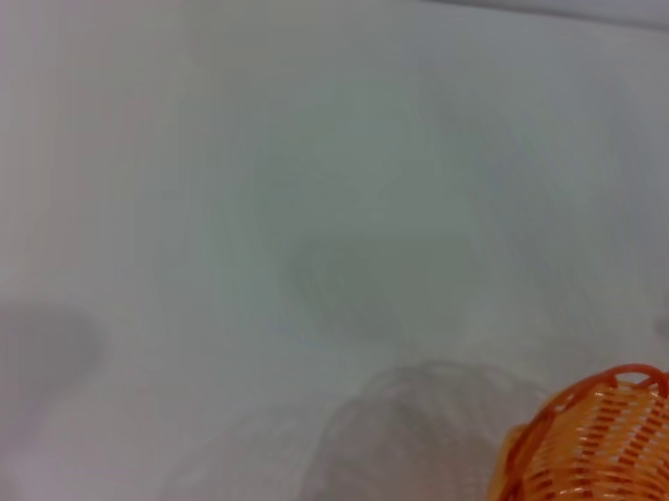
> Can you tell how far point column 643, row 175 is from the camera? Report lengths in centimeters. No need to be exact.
42 cm
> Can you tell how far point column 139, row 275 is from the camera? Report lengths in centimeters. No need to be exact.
22 cm
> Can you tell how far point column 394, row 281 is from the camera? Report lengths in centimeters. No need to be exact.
28 cm
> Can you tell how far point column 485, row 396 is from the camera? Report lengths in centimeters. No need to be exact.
28 cm
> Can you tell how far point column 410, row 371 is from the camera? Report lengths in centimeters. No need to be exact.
26 cm
